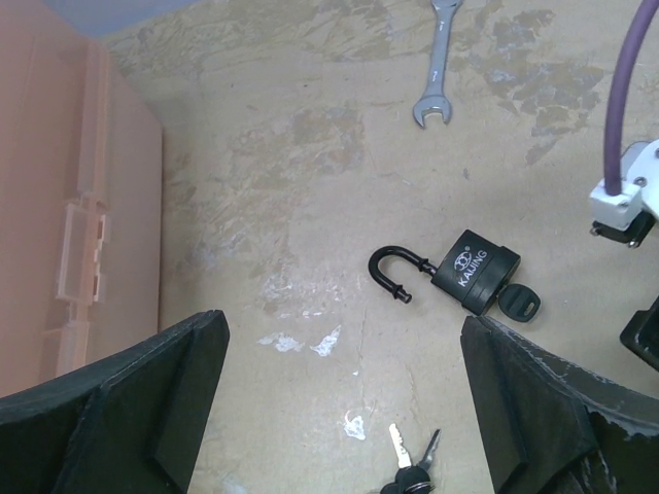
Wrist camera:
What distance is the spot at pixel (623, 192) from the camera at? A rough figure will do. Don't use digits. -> twenty centimetres
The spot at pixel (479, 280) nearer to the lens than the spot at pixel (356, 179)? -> yes
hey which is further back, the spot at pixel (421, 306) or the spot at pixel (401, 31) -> the spot at pixel (401, 31)
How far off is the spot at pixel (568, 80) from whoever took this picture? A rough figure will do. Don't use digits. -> thirty-nine centimetres
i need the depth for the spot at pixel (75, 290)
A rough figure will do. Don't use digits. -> thirty-one centimetres
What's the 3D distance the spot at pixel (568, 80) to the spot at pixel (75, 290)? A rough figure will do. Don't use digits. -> forty-four centimetres
